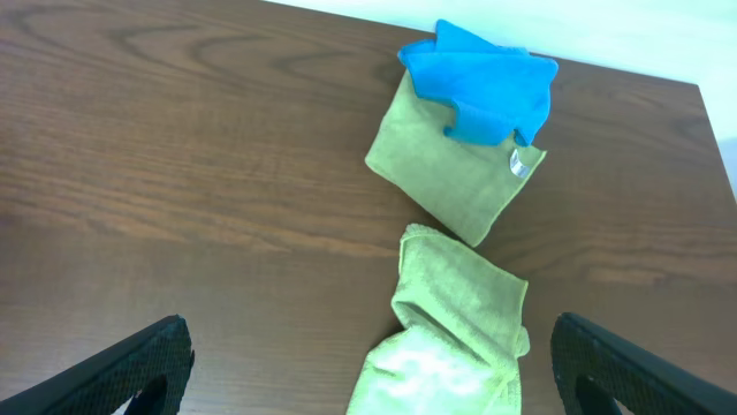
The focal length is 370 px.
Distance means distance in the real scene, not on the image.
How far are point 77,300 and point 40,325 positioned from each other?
0.113ft

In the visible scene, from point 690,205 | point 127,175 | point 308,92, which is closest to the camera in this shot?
point 127,175

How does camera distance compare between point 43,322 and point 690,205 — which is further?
point 690,205

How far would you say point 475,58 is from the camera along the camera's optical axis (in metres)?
0.48

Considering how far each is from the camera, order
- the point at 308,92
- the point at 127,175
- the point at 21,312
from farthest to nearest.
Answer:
the point at 308,92 > the point at 127,175 > the point at 21,312

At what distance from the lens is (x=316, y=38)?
513 mm

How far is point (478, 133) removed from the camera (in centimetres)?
46.1

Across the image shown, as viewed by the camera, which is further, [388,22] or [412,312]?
[388,22]

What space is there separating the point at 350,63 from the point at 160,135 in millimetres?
256

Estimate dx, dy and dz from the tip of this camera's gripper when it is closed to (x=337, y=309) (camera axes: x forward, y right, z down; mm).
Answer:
(302, -29, 75)

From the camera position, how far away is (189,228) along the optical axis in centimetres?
39.7

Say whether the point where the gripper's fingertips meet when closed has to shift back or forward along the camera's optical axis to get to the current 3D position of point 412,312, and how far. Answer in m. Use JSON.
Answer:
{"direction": "forward", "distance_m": 0.278}

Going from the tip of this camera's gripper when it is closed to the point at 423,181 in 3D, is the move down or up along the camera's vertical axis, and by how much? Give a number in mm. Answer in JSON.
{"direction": "up", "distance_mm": 63}

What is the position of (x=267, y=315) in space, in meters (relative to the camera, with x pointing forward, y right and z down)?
(0.382, -0.100, 0.112)

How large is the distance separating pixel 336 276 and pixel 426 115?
23.3 cm

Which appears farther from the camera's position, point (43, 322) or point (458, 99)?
point (458, 99)

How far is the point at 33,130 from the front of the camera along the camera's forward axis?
0.40 m

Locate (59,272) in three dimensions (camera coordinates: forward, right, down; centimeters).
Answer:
(36.1, -29.8, 6.5)

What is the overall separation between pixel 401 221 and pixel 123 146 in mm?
325

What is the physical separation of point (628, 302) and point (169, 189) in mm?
561

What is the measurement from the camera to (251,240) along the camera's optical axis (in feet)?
1.33

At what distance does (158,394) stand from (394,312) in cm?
34.0

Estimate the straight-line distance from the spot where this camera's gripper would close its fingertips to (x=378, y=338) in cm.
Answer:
31.7

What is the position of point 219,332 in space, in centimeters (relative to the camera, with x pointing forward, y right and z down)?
(36.9, -14.4, 12.6)

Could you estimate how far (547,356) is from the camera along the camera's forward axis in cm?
41.9

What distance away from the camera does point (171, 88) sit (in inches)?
17.65

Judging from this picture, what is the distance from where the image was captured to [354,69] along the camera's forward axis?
1.660 ft
